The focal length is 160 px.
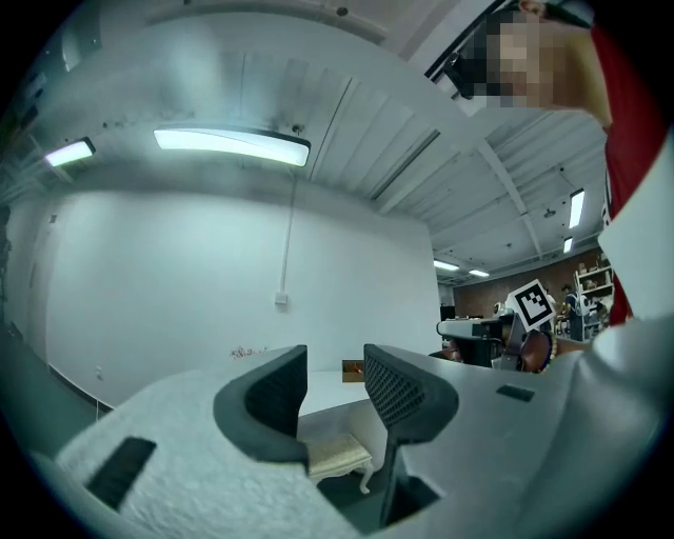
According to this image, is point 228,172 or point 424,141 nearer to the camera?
point 424,141

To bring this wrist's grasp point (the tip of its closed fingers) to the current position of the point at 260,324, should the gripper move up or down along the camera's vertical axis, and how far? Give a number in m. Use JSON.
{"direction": "down", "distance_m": 0.387}

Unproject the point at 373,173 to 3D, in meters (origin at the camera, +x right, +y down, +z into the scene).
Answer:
(0.401, -1.037, 1.562)

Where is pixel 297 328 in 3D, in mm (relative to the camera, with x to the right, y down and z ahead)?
(-315, 495, 1217)

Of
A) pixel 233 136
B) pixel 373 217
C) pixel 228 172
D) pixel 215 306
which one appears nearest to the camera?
pixel 233 136

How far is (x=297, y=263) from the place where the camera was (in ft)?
4.481

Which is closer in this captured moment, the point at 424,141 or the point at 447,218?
the point at 424,141

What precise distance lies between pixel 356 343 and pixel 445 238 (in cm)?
286.2

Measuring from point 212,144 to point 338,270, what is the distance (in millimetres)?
1453

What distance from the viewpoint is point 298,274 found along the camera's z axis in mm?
1343

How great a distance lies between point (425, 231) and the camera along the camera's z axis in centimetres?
227.1

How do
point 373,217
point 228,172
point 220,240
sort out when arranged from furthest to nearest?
point 373,217
point 228,172
point 220,240

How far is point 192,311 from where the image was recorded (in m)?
0.939

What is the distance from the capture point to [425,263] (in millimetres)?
2043

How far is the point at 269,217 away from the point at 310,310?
924 mm

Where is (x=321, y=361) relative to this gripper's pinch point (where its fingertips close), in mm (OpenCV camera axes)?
(-132, 732, 1102)

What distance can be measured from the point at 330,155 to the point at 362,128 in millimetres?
404

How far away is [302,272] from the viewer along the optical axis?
136.3 cm

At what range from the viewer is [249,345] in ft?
3.425

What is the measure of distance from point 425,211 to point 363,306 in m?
1.787

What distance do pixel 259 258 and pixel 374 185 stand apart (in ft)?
4.908

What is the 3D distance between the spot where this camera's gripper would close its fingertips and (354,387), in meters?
1.061

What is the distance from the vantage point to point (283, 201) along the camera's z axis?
1.481 meters

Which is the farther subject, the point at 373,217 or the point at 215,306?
the point at 373,217

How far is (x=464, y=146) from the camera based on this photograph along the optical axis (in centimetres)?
88.2

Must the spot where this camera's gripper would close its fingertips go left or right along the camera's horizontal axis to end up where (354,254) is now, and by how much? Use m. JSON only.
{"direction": "right", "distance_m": 0.175}

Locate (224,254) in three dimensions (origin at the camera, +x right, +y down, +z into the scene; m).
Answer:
(-0.919, -0.113, 1.149)
